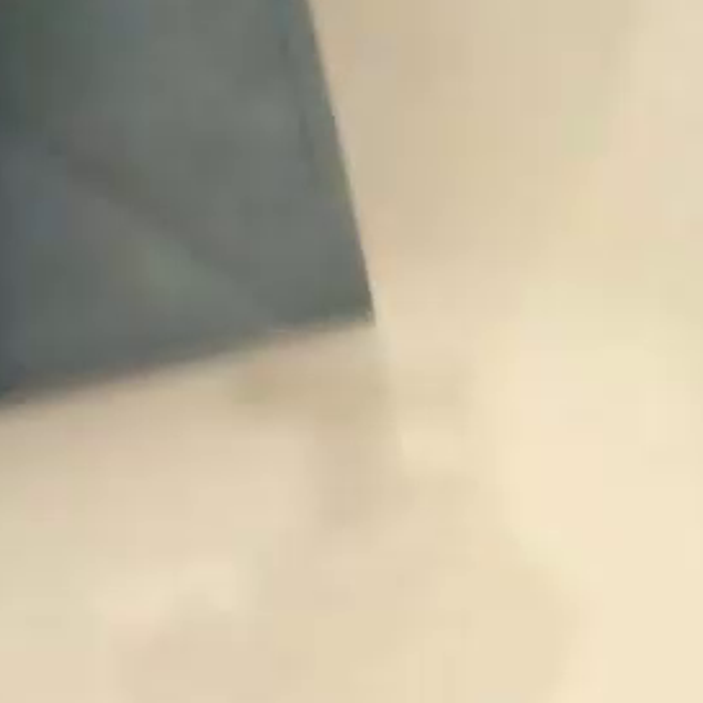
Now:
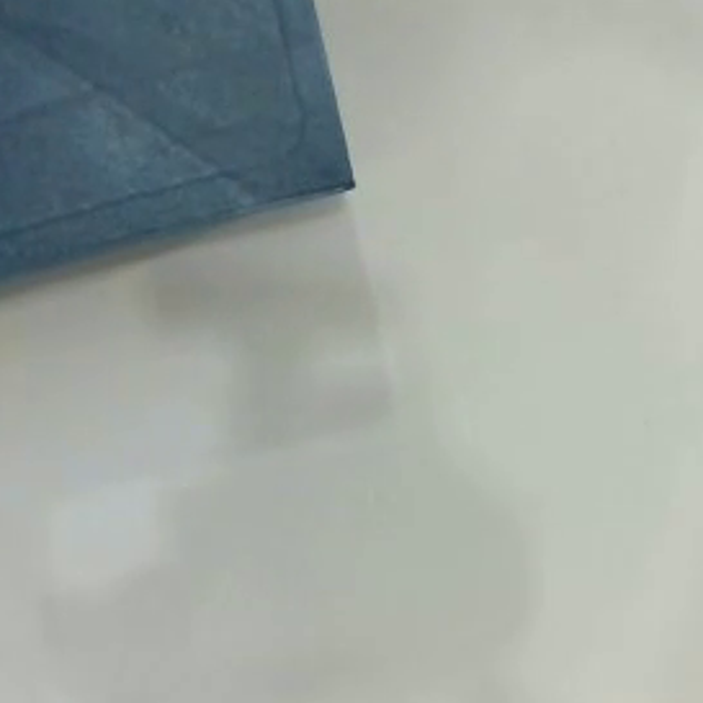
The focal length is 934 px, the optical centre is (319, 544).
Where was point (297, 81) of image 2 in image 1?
[325, 216]
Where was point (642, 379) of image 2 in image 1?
[645, 483]
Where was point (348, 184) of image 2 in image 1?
[368, 309]
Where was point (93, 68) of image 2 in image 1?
[145, 201]
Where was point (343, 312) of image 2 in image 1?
[370, 420]
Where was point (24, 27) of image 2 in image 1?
[84, 162]
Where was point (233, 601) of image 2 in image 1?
[264, 680]
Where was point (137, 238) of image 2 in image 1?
[182, 355]
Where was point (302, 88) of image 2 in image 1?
[329, 223]
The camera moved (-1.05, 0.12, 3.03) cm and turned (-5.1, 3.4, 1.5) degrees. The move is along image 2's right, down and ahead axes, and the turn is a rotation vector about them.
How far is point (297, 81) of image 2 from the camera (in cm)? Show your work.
Same point in image 1: (325, 216)
Lens distortion: too large to triangulate
Depth ≈ 22.1 cm
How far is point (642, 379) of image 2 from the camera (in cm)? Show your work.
Same point in image 1: (645, 483)
Lens distortion: too large to triangulate
Depth ≈ 30.5 cm
